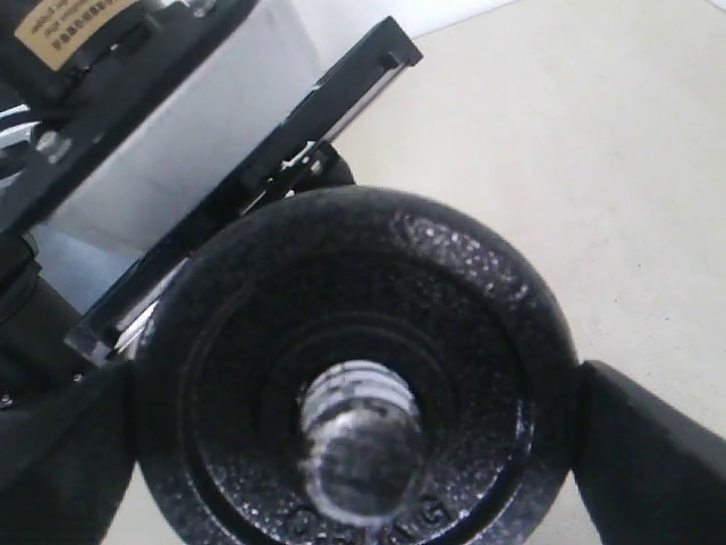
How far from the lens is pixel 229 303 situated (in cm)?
9.2

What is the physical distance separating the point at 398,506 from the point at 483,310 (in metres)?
0.038

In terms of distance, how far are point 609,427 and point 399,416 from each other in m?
0.036

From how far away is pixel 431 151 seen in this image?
0.628 meters

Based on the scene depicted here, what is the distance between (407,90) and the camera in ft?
2.427

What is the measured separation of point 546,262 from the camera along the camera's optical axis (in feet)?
1.535

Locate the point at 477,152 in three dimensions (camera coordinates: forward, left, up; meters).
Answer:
(0.602, -0.124, 0.103)

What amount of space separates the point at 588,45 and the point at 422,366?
698 millimetres

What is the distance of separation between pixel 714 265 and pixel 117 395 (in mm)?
444

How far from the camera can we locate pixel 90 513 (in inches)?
3.35

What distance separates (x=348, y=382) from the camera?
88 mm

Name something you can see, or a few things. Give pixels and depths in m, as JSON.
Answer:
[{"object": "plate", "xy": [453, 284], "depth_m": 0.093}, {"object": "dumbbell bar", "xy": [361, 437], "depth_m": 0.079}]

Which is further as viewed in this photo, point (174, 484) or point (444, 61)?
point (444, 61)

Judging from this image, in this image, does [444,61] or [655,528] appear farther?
[444,61]

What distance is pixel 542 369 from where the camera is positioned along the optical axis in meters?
0.095

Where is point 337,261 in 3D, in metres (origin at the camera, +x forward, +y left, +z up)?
(0.092, 0.004, -0.002)

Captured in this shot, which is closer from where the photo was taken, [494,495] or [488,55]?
[494,495]

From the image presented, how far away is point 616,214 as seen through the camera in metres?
0.482
